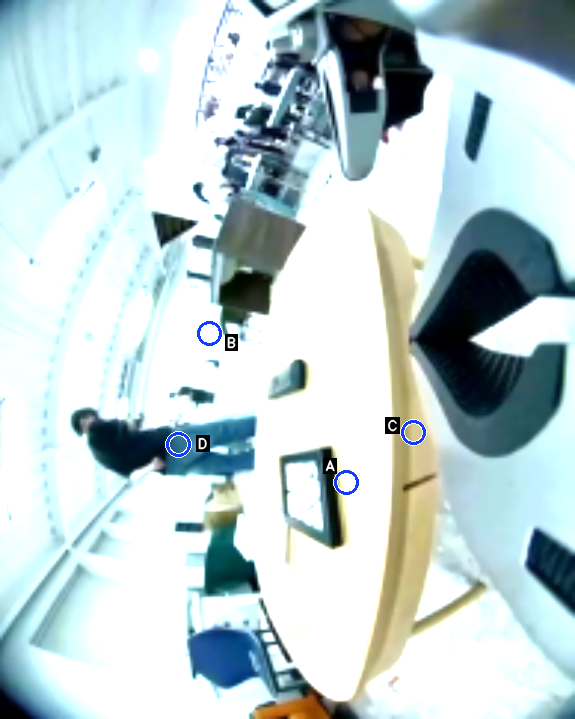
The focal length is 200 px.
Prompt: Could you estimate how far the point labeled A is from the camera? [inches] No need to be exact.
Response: 8 inches

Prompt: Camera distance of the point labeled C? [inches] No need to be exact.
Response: 6 inches

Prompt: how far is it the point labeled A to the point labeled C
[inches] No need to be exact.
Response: 3 inches

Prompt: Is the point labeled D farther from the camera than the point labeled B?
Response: no

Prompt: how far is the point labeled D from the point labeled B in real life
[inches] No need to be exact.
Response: 186 inches

